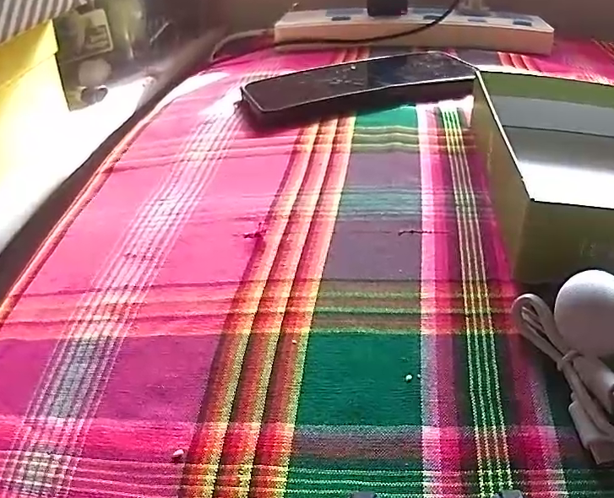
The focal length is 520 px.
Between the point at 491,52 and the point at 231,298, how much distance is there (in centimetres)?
35.7

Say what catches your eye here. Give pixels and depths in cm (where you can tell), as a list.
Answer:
- plaid table (165, 342): 18.0 cm
- plaid tablecloth (182, 392): 16.1 cm
- white cable (592, 392)

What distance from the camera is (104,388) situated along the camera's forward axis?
167 millimetres

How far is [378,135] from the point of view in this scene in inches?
11.44

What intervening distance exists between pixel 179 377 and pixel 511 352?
0.11 meters

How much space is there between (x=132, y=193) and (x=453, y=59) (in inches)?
9.88

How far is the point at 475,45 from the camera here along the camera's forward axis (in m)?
0.44

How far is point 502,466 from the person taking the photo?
0.12 meters

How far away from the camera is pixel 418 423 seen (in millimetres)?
139

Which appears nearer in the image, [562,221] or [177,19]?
[562,221]

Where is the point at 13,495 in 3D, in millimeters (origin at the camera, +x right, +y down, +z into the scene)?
(-101, 70, 137)

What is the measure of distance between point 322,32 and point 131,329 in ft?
1.19

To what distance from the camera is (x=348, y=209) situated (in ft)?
0.76

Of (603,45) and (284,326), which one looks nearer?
(284,326)

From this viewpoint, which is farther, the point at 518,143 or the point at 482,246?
the point at 518,143

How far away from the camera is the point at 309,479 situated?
0.13 meters

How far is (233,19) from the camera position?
635 mm

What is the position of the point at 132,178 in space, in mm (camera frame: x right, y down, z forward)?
(-102, -44, 290)
